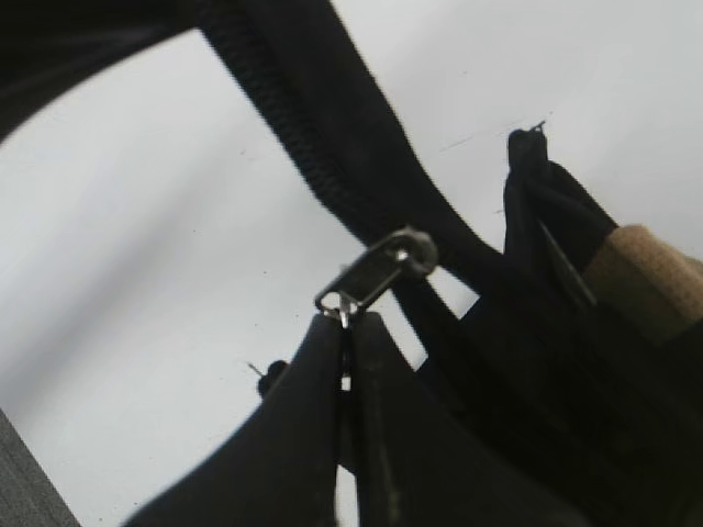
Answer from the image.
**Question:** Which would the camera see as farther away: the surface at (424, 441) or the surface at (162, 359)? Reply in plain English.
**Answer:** the surface at (162, 359)

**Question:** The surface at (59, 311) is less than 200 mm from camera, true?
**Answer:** Nope

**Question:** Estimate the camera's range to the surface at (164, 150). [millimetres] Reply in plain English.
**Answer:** I'd say 416 mm.

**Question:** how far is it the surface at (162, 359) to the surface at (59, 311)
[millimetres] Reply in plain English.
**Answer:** Roughly 103 mm in a straight line.

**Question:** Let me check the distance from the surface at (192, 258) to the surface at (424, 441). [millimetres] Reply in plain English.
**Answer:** Best guess: 327 mm.

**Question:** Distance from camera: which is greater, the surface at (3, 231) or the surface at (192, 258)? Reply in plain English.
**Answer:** the surface at (3, 231)

